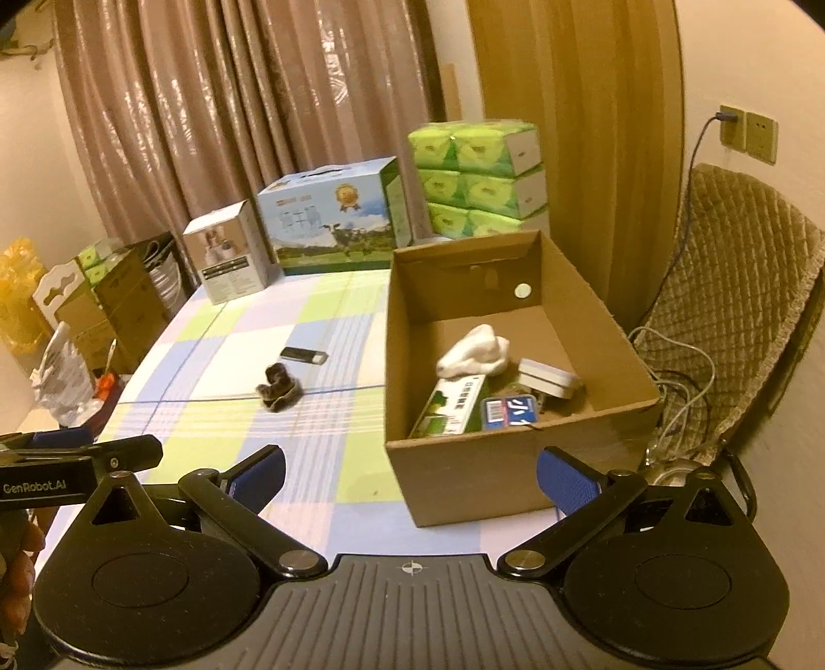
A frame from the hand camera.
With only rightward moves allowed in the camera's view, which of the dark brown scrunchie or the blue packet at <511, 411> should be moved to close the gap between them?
The dark brown scrunchie
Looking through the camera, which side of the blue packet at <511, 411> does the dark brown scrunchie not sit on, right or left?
Right
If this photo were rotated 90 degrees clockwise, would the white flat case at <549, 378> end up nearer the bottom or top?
Bottom
